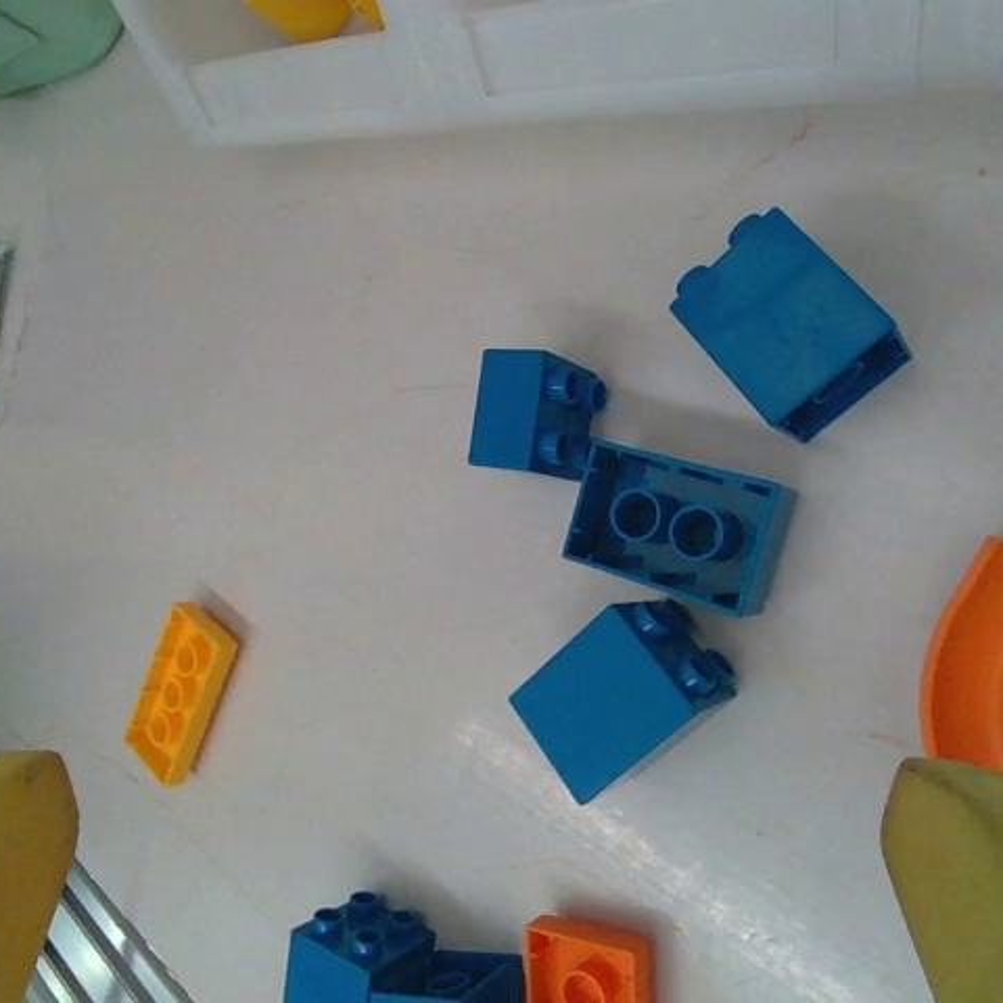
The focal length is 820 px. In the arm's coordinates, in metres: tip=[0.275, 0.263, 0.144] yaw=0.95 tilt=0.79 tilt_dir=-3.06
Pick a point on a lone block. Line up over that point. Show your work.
Lone block: at (788, 322)
Going straight down, the gripper lands at: (767, 685)
Gap right in the picture ≈ 0.015 m
Gap up in the picture ≈ 0.081 m
Picture right, in the arm's axes = (cos(yaw), sin(yaw)) = (cos(0.95), sin(0.95)) = (0.582, 0.813)
Picture up, in the arm's axes = (-sin(yaw), cos(yaw)) = (-0.813, 0.582)
Move = gap right × picture right + gap up × picture up = 0.015 × (0.582, 0.813) + 0.081 × (-0.813, 0.582) = (-0.057, 0.059) m
Goal = tip + move = (0.275, 0.263) + (-0.057, 0.059) = (0.218, 0.322) m
Distance to move = √((-0.057)² + 0.059²) = 0.082 m
Lined up before moving (within 0.02 m)? 0.082 ≥ 0.02, so no
